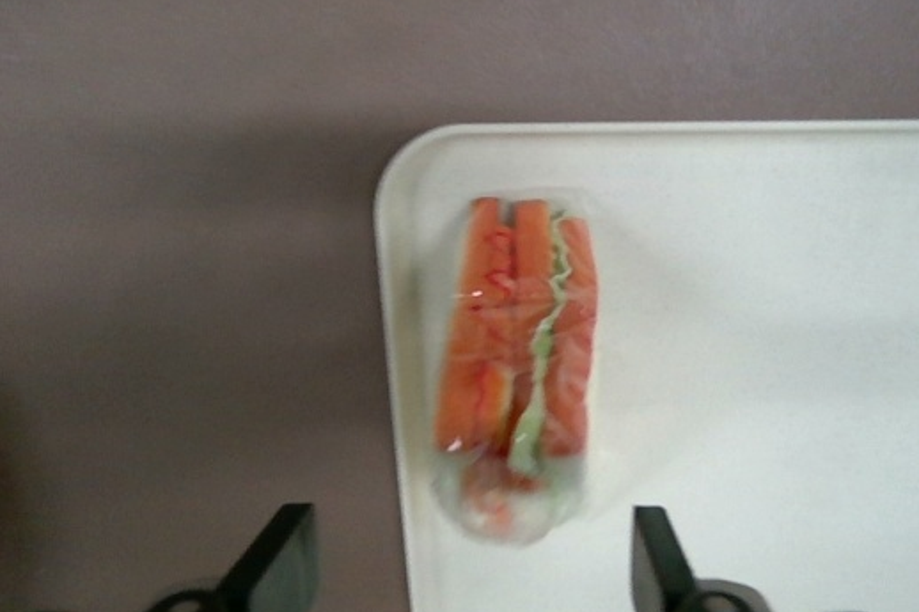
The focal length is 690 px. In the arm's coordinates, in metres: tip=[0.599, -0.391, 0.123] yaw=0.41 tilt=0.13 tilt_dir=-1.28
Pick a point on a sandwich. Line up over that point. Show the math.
Sandwich: pixel (517, 352)
Going straight down, the gripper lands at: (485, 475)
Gap right in the image ≈ 0.008 m
Gap up in the image ≈ 0.025 m
Image right, in the arm's axes = (cos(yaw), sin(yaw)) = (cos(0.41), sin(0.41)) = (0.917, 0.399)
Image up, in the arm's axes = (-sin(yaw), cos(yaw)) = (-0.399, 0.917)
Move = gap right * image right + gap up * image up = 0.008 * (0.917, 0.399) + 0.025 * (-0.399, 0.917) = (-0.003, 0.026) m
Target = tip + move = (0.599, -0.391) + (-0.003, 0.026) = (0.596, -0.365) m
Distance to move = sqrt((-0.003)^2 + 0.026^2) = 0.026 m
Lined up already (within 0.02 m)? 0.026 >= 0.02, so no
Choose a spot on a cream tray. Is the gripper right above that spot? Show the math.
Cream tray: pixel (845, 405)
Going straight down, the gripper lands at: (485, 475)
Gap right in the image ≈ 0.144 m
Gap up in the image ≈ -0.028 m (measured parallel to the ground, though from here the point appears above the landing spot)
Image right, in the arm's axes = (cos(yaw), sin(yaw)) = (cos(0.41), sin(0.41)) = (0.917, 0.399)
Image up, in the arm's axes = (-sin(yaw), cos(yaw)) = (-0.399, 0.917)
Move = gap right * image right + gap up * image up = 0.144 * (0.917, 0.399) + (-0.028) * (-0.399, 0.917) = (0.143, 0.032) m
Target = tip + move = (0.599, -0.391) + (0.143, 0.032) = (0.742, -0.359) m
Distance to move = sqrt(0.143^2 + 0.032^2) = 0.147 m
Lined up (within 0.02 m)? 0.147 >= 0.02, so no
